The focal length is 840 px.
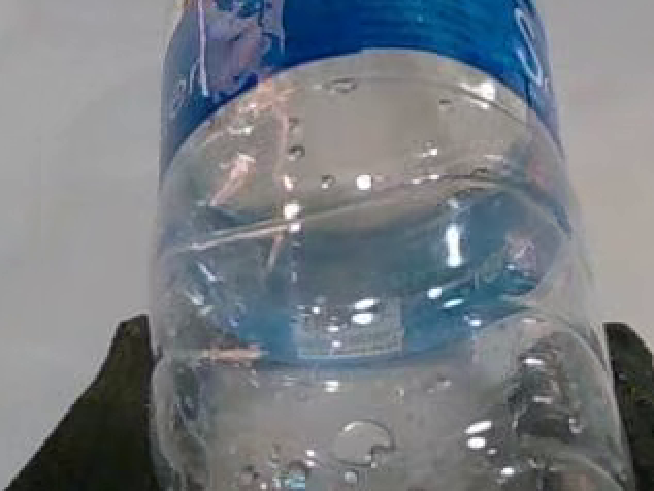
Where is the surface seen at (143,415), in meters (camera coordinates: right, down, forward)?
(-0.017, 0.016, 0.076)

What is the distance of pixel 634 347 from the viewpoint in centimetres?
9.0

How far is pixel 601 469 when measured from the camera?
7.1 centimetres

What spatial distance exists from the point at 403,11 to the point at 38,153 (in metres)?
0.092

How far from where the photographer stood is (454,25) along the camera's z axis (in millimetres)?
95

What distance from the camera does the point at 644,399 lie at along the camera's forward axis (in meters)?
0.079

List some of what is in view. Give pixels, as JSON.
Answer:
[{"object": "bottle", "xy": [368, 285]}]

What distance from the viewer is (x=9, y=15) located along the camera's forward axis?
187mm

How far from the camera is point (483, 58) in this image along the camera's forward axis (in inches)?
3.72

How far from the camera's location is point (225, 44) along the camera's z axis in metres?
0.095

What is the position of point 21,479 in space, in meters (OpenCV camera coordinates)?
(-0.027, 0.021, 0.071)

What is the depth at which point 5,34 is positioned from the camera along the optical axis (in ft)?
0.598
